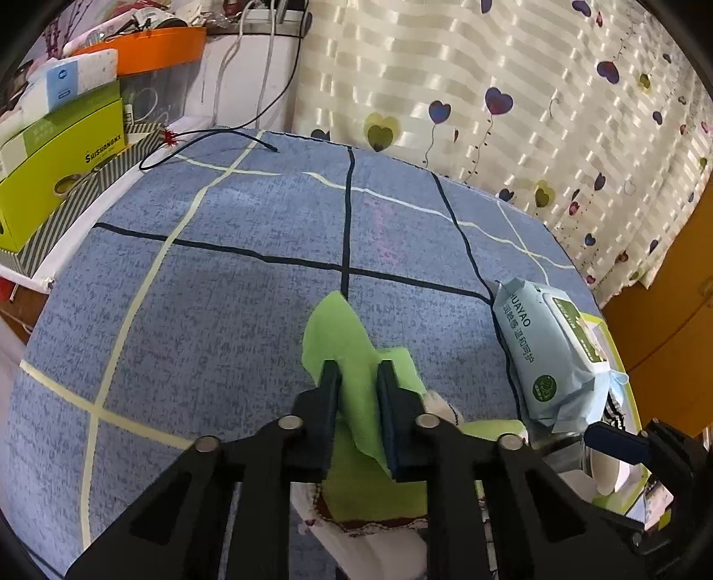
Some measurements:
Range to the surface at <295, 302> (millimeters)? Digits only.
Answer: 206
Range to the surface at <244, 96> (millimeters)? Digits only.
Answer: 428
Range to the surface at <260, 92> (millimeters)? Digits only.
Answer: 426
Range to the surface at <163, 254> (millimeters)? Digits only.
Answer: 192
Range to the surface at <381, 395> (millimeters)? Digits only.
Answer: 97
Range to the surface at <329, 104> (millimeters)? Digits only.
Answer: 391
